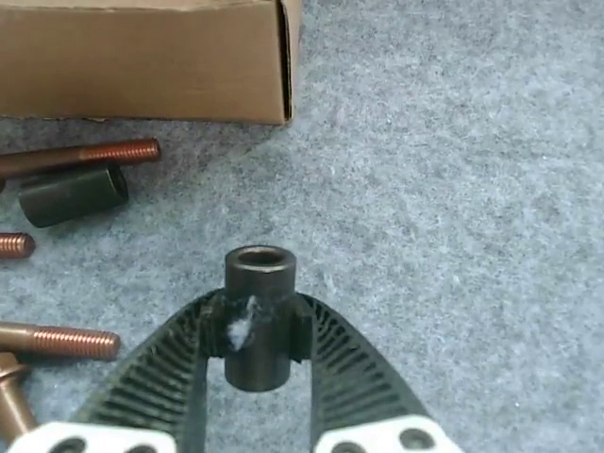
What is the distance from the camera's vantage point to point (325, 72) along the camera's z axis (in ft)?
0.617

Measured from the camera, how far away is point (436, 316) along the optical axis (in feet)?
0.498

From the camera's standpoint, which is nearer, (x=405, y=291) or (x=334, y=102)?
(x=405, y=291)

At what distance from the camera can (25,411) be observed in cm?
13.7

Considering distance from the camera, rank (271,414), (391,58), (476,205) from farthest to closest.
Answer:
(391,58), (476,205), (271,414)

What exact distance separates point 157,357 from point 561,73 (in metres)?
0.193

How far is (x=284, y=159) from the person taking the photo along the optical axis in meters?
0.174

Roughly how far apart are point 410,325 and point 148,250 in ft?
0.327

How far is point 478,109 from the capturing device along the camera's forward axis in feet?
0.588

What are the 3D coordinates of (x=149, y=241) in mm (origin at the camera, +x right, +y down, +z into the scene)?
(-56, 9, 164)

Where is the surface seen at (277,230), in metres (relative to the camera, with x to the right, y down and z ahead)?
(-0.007, 0.005, 0.164)

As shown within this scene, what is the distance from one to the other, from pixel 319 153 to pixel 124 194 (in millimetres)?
78

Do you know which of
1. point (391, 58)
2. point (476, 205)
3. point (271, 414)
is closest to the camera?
point (271, 414)

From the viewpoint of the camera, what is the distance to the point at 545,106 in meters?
0.179

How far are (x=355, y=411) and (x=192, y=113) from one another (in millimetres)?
131

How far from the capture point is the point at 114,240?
16.5cm

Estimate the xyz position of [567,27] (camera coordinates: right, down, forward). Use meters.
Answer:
(0.122, -0.086, 0.192)

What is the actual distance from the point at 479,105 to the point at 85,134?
0.165 m

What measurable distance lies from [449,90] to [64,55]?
14.7 cm

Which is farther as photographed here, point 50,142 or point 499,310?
point 50,142

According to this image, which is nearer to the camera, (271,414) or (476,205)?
(271,414)

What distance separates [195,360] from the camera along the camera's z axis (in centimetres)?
9.6

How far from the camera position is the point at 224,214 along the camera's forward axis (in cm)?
16.7
